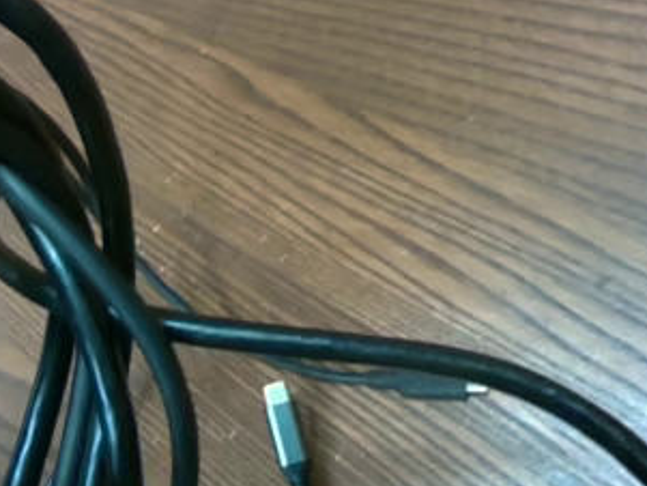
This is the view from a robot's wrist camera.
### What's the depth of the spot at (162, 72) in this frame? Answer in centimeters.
About 34.0 cm.

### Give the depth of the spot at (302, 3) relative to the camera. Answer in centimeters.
About 32.0 cm.

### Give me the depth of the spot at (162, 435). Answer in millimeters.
About 264 mm.

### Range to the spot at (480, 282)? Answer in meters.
About 0.241 m.

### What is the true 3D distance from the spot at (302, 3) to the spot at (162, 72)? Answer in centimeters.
About 7.5 cm.

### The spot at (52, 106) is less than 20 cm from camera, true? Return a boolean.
False

